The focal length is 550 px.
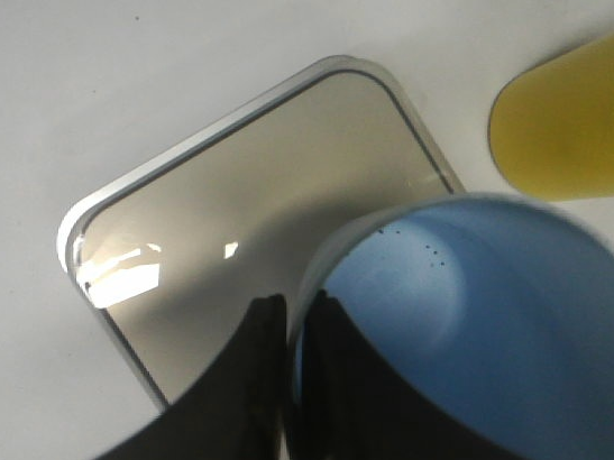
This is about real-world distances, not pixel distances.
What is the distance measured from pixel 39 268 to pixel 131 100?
0.078 meters

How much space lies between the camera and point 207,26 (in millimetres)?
234

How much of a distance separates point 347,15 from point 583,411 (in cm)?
18.3

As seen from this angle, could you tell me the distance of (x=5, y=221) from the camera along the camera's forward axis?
0.218 metres

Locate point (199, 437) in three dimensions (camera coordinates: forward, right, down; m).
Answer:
(0.069, -0.013, 0.026)

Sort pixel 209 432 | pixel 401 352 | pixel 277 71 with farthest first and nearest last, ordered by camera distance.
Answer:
pixel 277 71, pixel 401 352, pixel 209 432

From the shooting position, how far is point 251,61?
0.237 metres

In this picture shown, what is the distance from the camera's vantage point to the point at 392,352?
0.623 feet

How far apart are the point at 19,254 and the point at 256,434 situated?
18.3 centimetres

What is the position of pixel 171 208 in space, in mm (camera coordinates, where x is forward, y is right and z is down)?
(195, -48, -8)

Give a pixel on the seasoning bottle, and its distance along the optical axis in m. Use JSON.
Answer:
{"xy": [585, 121], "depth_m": 0.196}

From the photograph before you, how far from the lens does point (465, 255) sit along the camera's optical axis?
0.184 m

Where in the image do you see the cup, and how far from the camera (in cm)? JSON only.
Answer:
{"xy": [495, 336], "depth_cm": 17.4}

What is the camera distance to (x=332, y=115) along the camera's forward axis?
0.208 m

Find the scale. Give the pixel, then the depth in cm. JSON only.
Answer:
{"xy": [260, 200], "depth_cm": 20.1}

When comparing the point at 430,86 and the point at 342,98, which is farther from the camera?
the point at 430,86

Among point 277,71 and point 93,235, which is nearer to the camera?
point 93,235

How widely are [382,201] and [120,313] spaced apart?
104 millimetres

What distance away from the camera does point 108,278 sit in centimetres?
19.2

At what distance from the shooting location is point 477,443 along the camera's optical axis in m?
0.069
